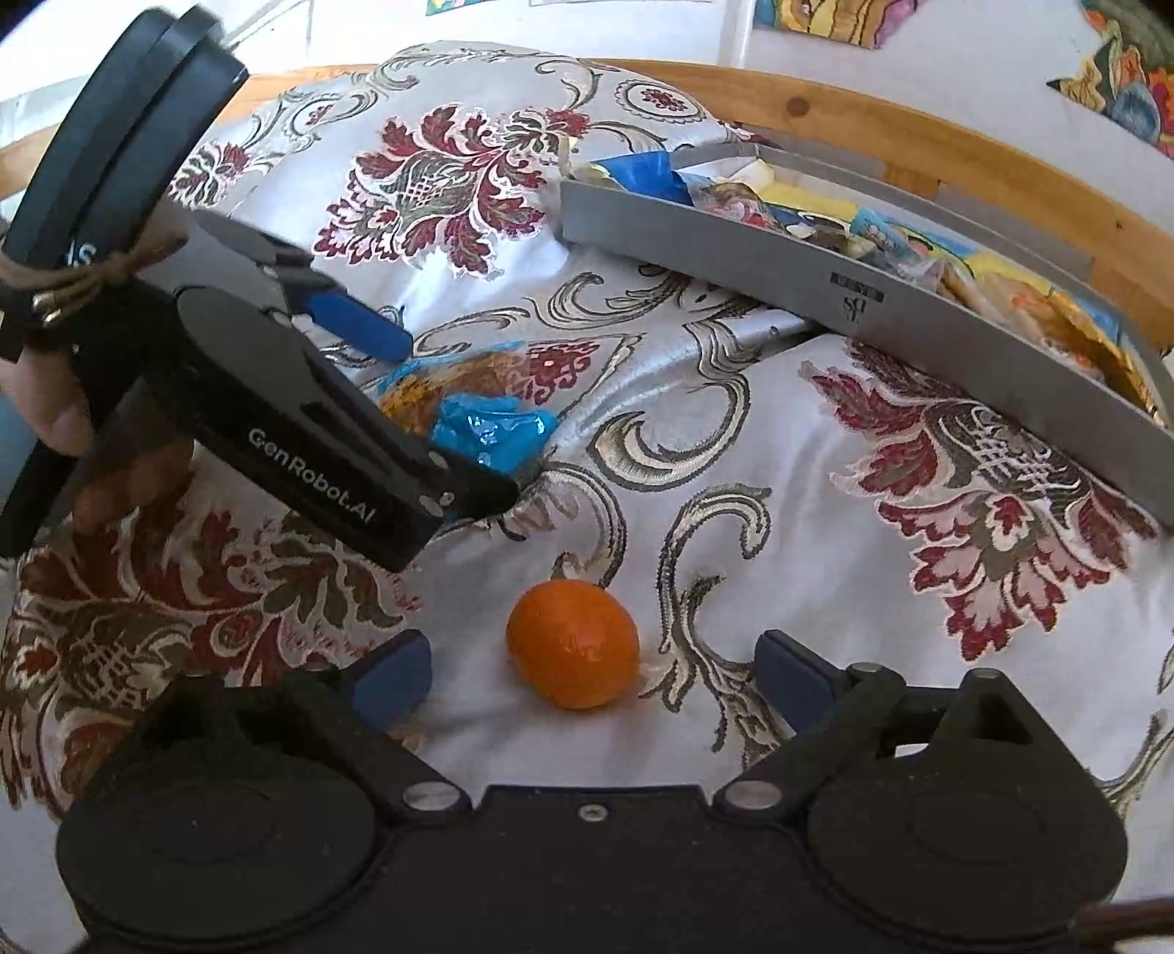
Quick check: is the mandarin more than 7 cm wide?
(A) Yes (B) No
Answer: (B)
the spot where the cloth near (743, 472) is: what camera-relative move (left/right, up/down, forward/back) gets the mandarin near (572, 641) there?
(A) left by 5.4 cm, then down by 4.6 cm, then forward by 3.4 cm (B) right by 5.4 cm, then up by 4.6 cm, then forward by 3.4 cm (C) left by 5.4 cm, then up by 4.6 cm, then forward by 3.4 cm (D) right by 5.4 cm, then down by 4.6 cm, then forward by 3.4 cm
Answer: (B)
